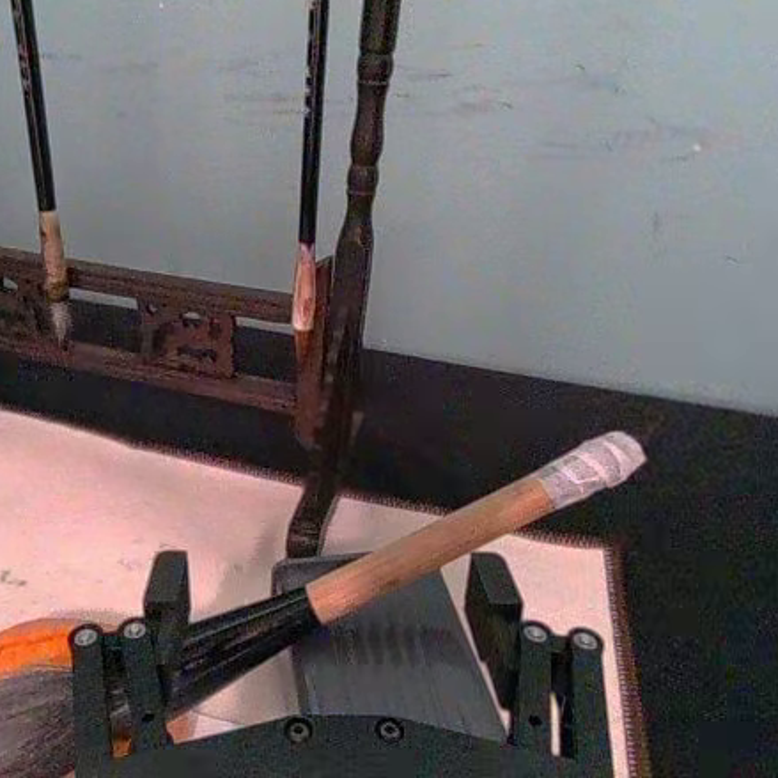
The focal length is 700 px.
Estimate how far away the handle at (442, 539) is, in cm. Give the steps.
Physical span ≈ 11.4 cm
Opposite edges: (311, 602), (639, 445)
Apparent span = √((639 − 311)² + (602 − 445)²) = 364 px
Depth = focal length × physical span ÷ apparent span = 700 × 11.4 ÷ 364 = 21.9 cm
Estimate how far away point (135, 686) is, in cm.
12.5
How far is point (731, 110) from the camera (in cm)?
36.2
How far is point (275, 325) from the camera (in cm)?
50.5
